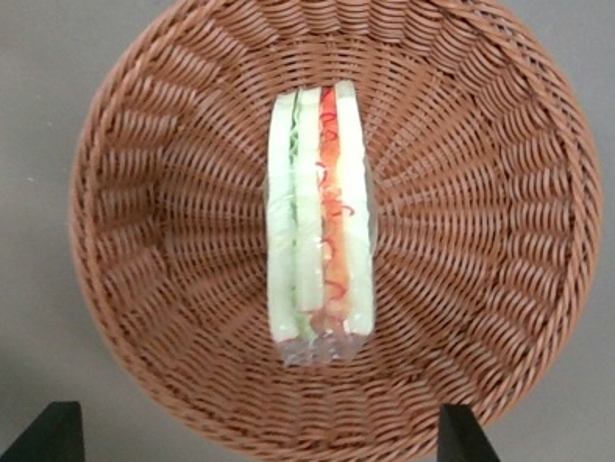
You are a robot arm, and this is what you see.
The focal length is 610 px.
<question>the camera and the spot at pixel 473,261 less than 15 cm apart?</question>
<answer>no</answer>
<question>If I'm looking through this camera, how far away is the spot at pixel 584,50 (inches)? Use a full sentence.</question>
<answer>From the lens, the spot at pixel 584,50 is about 14.3 in away.</answer>
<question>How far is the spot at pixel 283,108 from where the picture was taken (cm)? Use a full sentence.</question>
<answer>From the viewpoint of this photo, the spot at pixel 283,108 is 33.7 cm away.</answer>
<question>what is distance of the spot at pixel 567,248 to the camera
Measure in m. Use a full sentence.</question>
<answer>The range from the camera to the spot at pixel 567,248 is 0.333 m.</answer>
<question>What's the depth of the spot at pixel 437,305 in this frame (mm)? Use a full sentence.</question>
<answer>Seen from the camera, the spot at pixel 437,305 lies at a depth of 383 mm.</answer>
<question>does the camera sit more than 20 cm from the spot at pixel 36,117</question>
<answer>yes</answer>
